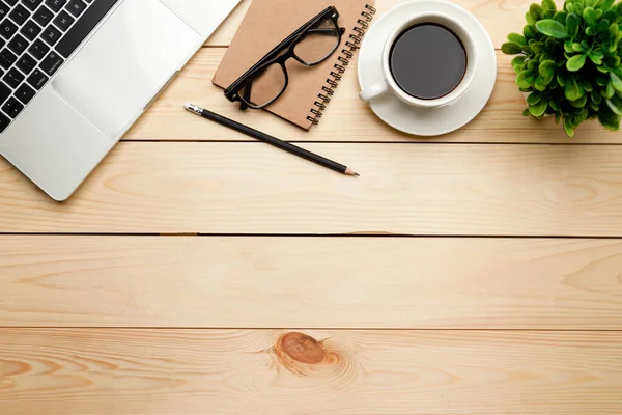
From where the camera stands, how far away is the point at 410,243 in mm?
732

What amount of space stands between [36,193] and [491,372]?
68 cm

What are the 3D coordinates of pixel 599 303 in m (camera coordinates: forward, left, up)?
(0.73, -0.40, -0.13)

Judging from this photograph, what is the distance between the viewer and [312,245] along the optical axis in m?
0.73

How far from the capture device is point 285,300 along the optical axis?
0.73 meters

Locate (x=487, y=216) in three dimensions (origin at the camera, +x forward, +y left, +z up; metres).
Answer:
(0.73, -0.24, -0.01)

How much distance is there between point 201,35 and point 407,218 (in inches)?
14.8

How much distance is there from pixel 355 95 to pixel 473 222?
0.24m

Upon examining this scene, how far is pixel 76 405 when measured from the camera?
736 mm

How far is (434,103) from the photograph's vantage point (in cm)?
67

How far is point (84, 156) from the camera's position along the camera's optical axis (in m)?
0.71

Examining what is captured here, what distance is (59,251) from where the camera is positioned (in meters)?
0.74

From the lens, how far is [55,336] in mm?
738

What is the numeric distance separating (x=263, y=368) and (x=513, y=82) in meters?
0.53

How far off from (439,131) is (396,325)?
10.7 inches

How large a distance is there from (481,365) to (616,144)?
36cm

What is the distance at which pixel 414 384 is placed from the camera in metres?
0.73

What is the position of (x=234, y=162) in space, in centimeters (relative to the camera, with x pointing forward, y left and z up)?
(74, 11, 6)
